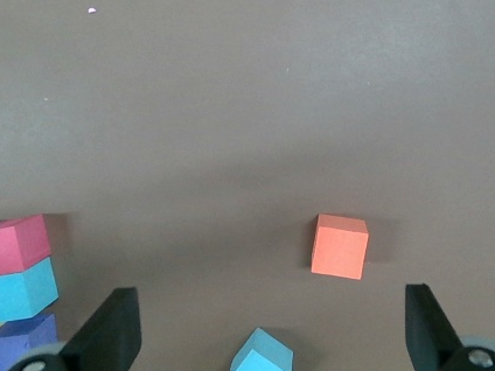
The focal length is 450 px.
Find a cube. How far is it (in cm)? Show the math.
Location: (341, 240)
Edges: (335, 276), (344, 217)
Span in the image = sqrt((344 - 335)**2 + (276 - 217)**2) = 60 px
True span ~ 7.4 cm
Depth = focal length * true span / span in the image = 450 * 7.4 / 60 = 55.5 cm
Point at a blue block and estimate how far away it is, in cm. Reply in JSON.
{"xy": [263, 363], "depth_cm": 56.6}
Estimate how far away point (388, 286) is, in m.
0.611
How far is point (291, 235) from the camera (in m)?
0.611
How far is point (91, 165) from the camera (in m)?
0.615
